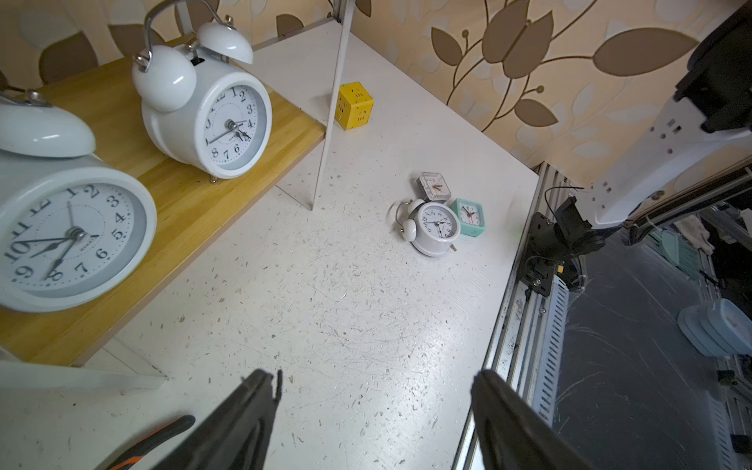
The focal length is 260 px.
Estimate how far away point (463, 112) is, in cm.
78.3
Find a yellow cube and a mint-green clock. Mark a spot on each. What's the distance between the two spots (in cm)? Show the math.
Yellow cube: pixel (353, 100), depth ~ 50.8 cm
Mint-green clock: pixel (468, 209), depth ~ 51.6 cm
Gap in the image plane ~ 30.0 cm
Depth gap = 51.6 - 50.8 = 0.8 cm
Straight-line distance = sqrt(gap in the image plane**2 + depth gap**2) = sqrt(30.0**2 + 0.8**2) = 30.0 cm
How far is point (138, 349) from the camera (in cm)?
29.2
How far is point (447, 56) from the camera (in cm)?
71.6
